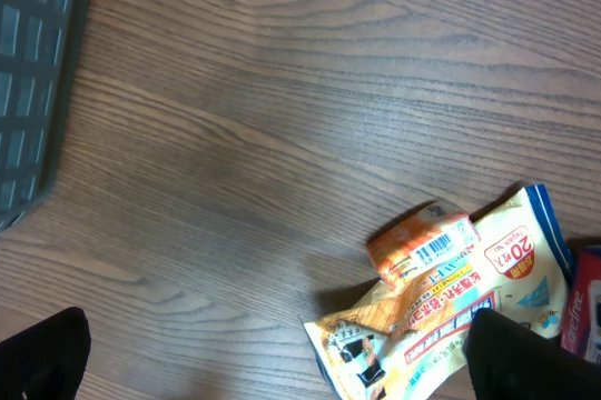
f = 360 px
What's the remaining forward stroke to the packet at column 504, row 276? Answer: Approximately 16.7 centimetres.
What is the lateral distance, with direction, from the gripper tips to the packet at column 504, row 276? Answer: From here, 19.1 centimetres to the right.
